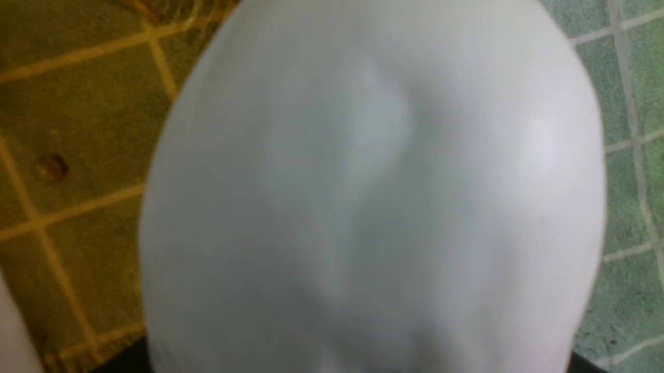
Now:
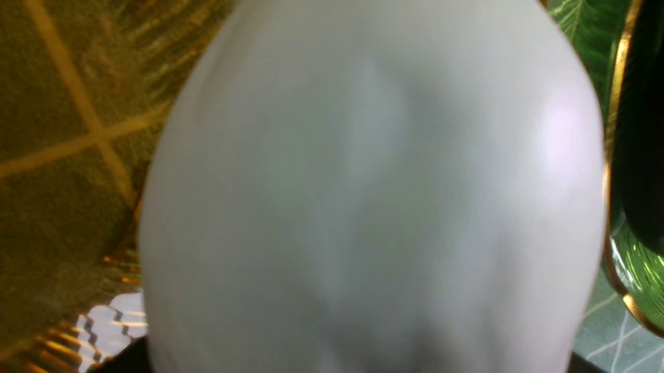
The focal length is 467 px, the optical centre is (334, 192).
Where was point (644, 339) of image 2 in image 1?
out of view
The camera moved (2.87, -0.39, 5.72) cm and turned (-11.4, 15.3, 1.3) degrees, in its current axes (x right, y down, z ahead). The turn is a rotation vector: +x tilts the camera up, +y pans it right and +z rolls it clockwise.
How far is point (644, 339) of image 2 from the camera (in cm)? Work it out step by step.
Match in image 1: out of view, so can't triangulate
Depth ≈ 26.8 cm
